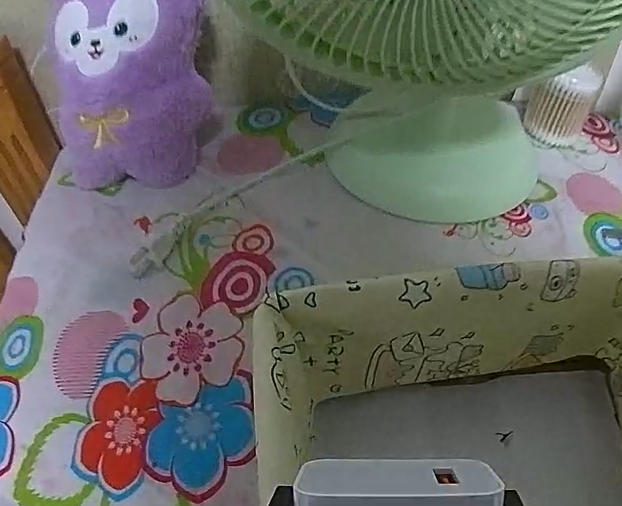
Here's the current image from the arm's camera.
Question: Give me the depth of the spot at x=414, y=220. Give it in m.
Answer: The spot at x=414, y=220 is at a depth of 0.350 m.

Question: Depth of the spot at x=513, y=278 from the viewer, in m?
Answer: The z-distance from the camera to the spot at x=513, y=278 is 0.193 m.

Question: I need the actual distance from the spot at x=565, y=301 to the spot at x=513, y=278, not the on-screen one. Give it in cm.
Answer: The spot at x=565, y=301 and the spot at x=513, y=278 sit about 3.4 cm from each other.

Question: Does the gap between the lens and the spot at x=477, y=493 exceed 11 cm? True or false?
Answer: False.

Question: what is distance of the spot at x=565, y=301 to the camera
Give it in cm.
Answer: The estimated depth of the spot at x=565, y=301 from the camera is 20.1 cm.

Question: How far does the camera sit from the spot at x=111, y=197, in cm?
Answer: The camera sees the spot at x=111, y=197 at a depth of 40.0 cm.

